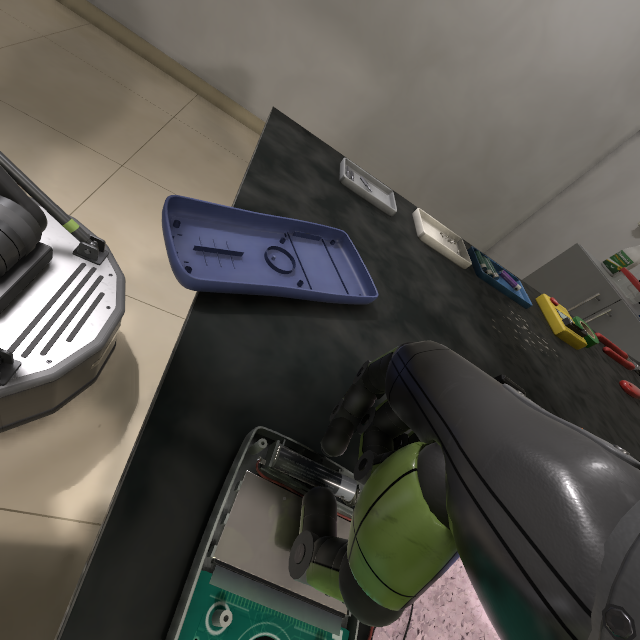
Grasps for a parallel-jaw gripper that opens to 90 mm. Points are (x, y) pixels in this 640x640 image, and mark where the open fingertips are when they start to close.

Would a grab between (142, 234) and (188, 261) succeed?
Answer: No

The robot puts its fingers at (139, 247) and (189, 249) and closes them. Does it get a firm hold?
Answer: Yes

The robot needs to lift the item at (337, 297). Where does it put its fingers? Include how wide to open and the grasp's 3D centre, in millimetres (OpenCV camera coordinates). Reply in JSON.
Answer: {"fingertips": [[252, 206], [313, 253]], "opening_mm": 66, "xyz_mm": [-32, -78, 294]}

